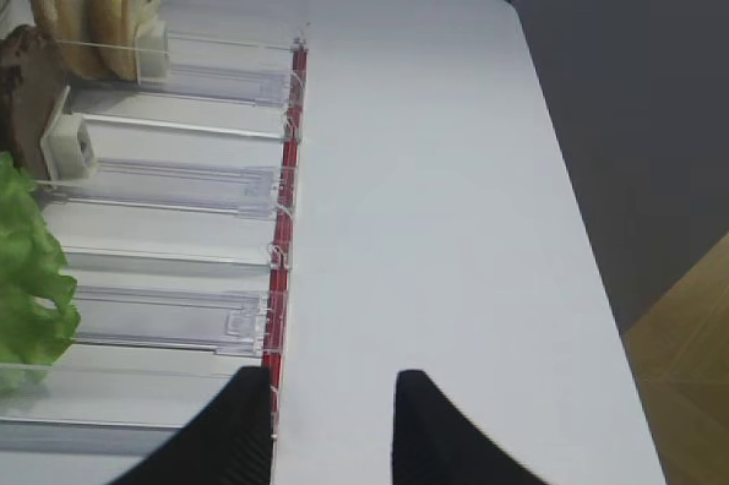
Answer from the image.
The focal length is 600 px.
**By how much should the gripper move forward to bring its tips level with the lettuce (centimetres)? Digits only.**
15

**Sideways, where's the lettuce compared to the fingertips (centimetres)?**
left: 15

